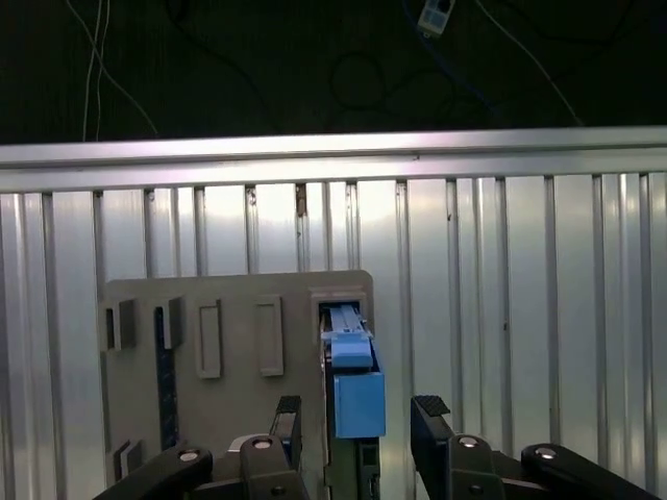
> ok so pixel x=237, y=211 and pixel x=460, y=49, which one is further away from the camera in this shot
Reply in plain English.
Pixel x=460, y=49, it's more distant.
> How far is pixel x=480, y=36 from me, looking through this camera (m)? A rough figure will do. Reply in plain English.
Estimated at 1.12 m.
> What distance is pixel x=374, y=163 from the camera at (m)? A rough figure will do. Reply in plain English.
0.33 m from the camera.
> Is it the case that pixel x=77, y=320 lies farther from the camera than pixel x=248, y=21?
nope
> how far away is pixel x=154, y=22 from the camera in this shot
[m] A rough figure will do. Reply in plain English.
Looks like 1.12 m.
